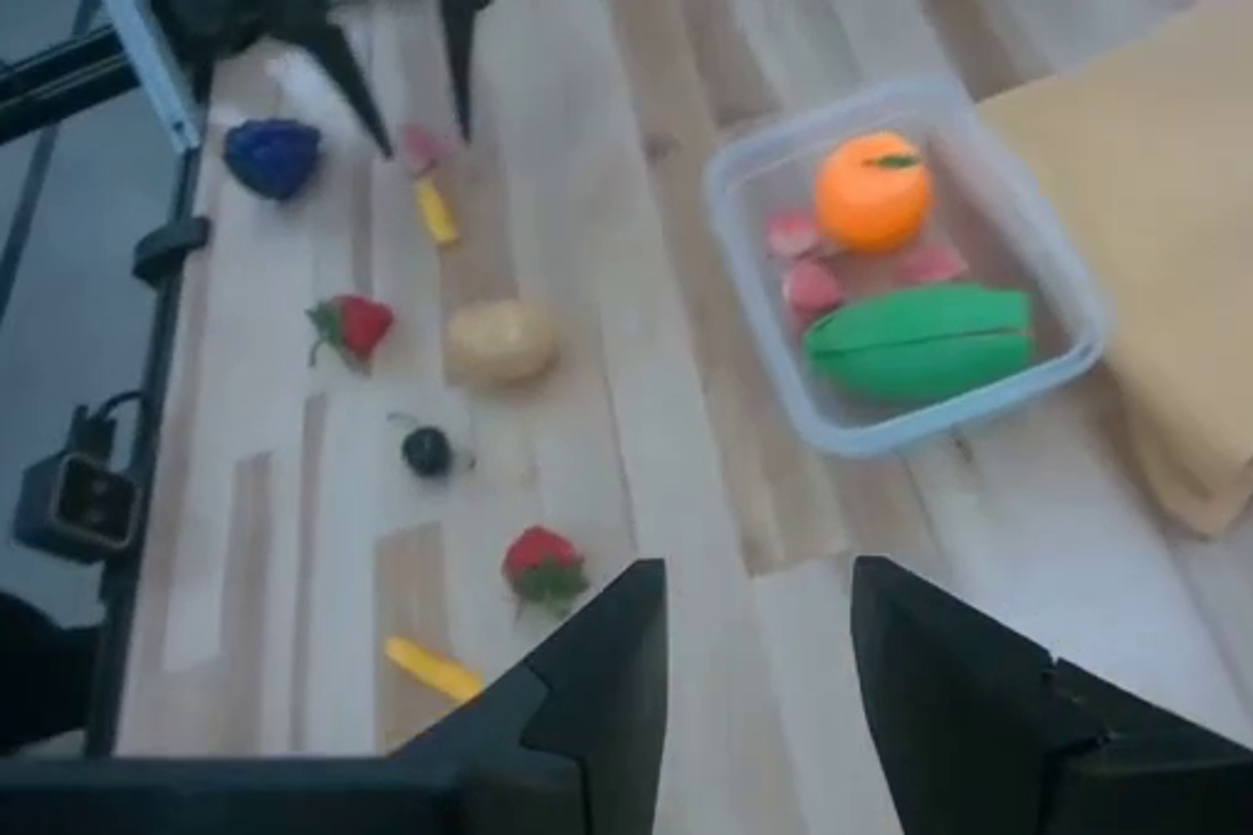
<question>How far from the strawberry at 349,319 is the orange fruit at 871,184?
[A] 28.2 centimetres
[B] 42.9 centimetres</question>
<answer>[A]</answer>
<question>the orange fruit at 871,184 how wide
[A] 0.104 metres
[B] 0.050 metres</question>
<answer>[B]</answer>
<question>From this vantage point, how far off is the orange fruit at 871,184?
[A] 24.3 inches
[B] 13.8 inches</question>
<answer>[B]</answer>
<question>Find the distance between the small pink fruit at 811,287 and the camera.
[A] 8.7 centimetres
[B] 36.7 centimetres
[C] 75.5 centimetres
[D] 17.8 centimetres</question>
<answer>[B]</answer>
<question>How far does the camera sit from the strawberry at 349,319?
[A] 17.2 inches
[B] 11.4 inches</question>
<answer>[A]</answer>
